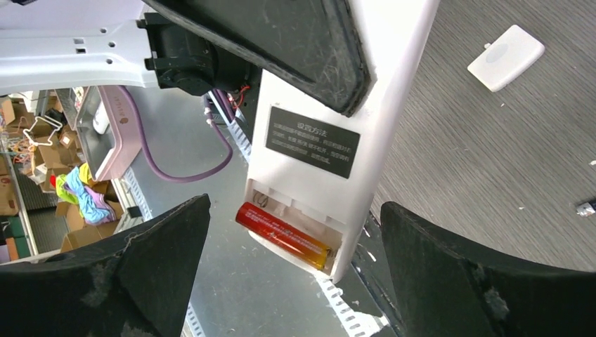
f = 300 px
[request] How far does the camera sit from the orange-red battery seen at <296, 242>? A rough figure will do. Tell me briefly.
[reply] Around 13 centimetres.
